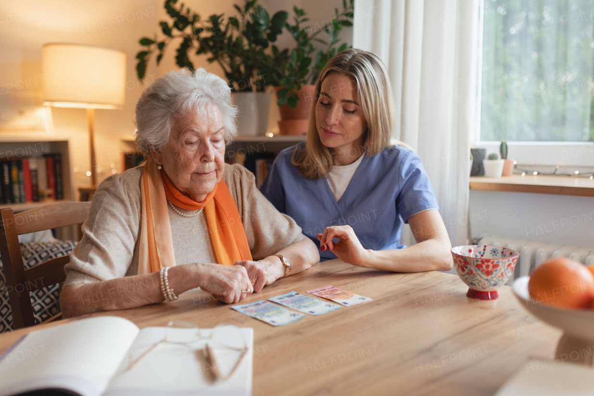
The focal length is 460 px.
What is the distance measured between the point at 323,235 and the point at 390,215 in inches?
17.8

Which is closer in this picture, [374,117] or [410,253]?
[410,253]

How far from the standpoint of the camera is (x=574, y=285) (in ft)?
2.17

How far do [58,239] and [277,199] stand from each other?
2303 mm

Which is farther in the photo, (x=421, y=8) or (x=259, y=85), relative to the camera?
(x=259, y=85)

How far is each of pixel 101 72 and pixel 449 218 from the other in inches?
97.2

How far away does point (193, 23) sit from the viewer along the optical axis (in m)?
2.73

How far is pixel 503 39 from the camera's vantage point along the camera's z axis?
2.12 metres

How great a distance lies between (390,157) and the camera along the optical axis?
66.8 inches

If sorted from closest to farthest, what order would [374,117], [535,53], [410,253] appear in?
[410,253] < [374,117] < [535,53]

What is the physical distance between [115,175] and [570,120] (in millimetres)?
1850

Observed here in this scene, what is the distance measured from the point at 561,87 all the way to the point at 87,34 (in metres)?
3.27

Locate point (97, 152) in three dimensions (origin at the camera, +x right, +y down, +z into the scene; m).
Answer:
(-1.60, -0.37, 3.67)

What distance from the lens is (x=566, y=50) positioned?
1.93 meters

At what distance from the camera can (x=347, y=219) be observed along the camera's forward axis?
5.52 ft

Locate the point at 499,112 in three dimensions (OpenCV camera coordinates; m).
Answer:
(0.98, -0.41, 2.18)

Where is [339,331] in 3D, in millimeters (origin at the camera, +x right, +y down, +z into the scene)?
(85, 267, 907)

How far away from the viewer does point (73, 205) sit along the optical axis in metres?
1.61

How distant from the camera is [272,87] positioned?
9.98ft

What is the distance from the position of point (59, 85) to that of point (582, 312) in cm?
318

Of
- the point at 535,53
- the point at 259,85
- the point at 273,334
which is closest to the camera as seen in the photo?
the point at 273,334

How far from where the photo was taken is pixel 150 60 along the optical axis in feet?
12.7
